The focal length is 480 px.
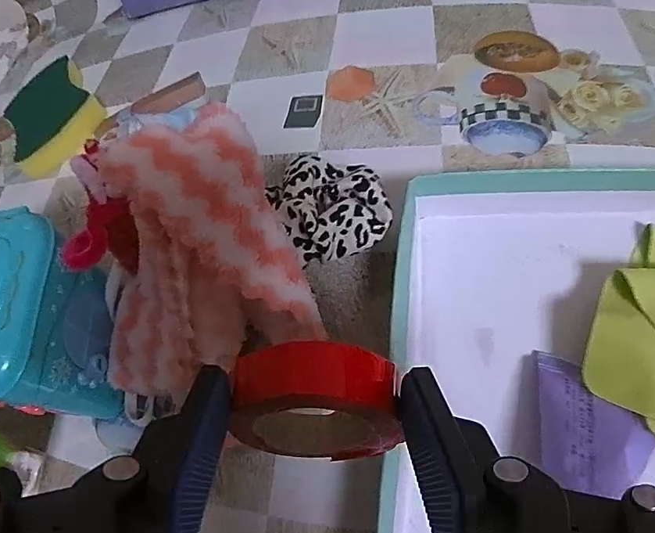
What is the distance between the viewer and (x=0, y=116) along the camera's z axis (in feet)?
1.240

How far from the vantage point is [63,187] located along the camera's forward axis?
30.0cm

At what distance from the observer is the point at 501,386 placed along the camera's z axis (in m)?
0.181

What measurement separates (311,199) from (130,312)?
9.0cm

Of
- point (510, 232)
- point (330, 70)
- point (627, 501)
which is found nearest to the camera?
point (627, 501)

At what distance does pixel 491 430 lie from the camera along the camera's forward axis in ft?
0.574

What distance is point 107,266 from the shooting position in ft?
0.706

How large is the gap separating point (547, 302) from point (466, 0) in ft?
0.713

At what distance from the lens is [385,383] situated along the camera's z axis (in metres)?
0.122

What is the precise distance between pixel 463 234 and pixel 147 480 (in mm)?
175

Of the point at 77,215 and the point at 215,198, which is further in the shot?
the point at 77,215

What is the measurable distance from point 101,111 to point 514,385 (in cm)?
32.1

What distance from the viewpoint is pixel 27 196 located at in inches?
12.13

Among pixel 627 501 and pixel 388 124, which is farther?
pixel 388 124

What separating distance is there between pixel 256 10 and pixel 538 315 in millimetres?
297

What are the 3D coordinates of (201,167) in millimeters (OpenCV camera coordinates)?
(-42, -33, 154)

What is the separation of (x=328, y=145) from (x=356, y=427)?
16.7 centimetres

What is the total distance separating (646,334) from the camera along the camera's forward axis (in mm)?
148

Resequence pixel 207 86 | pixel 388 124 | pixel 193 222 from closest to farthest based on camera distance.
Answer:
pixel 193 222
pixel 388 124
pixel 207 86

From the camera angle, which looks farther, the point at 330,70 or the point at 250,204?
the point at 330,70

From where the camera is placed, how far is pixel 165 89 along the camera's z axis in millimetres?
314

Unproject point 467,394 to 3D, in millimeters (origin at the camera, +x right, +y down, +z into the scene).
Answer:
(57, 51, 183)

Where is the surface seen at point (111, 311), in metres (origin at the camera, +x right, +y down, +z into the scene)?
(-0.099, 0.021, 0.204)
